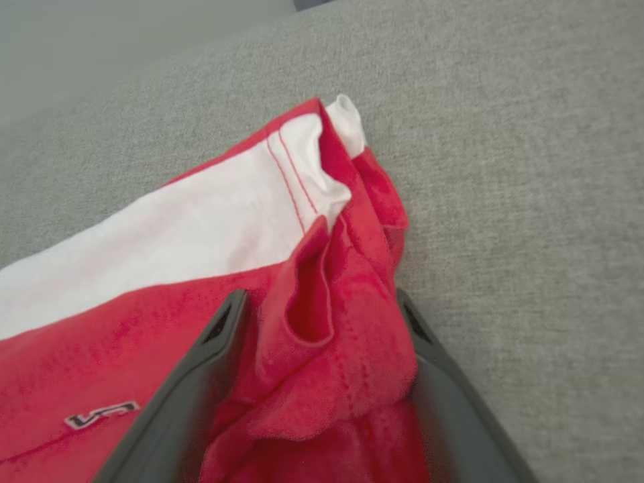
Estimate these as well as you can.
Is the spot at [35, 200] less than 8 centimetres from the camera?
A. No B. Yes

A

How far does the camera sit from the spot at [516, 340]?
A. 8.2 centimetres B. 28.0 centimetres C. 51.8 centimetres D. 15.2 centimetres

A

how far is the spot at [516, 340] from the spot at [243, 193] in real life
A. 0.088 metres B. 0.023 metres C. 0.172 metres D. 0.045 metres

A

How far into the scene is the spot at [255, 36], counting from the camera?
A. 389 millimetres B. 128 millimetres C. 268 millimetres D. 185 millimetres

D

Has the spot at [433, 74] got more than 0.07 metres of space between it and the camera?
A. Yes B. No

A

